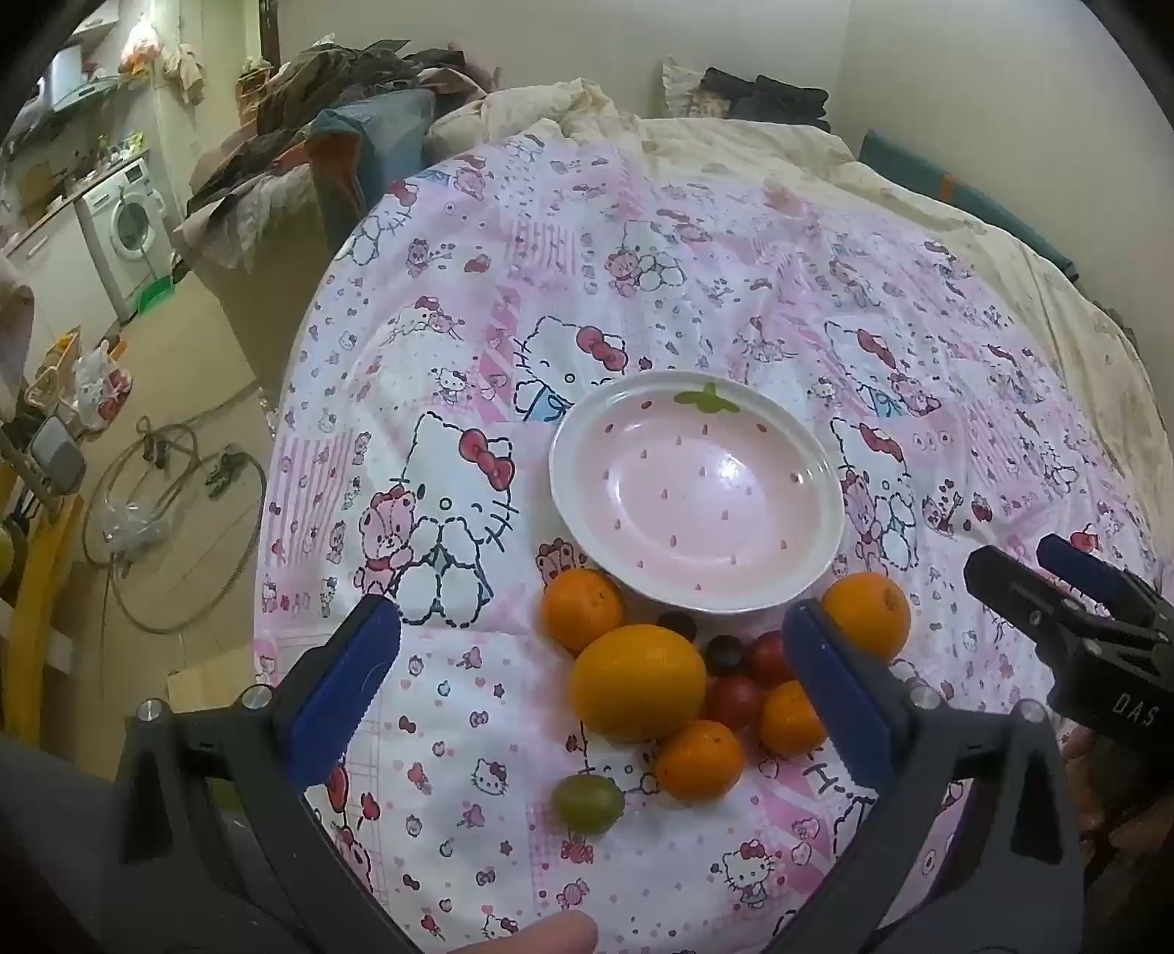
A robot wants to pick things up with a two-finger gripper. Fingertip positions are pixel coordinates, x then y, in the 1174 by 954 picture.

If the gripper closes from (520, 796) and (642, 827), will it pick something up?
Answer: Yes

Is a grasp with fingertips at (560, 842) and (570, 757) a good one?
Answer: Yes

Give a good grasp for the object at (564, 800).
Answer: [[549, 840], [622, 762]]

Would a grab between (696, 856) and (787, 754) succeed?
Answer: No

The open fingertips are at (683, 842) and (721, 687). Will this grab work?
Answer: Yes

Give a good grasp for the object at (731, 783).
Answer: [[602, 770], [693, 633]]

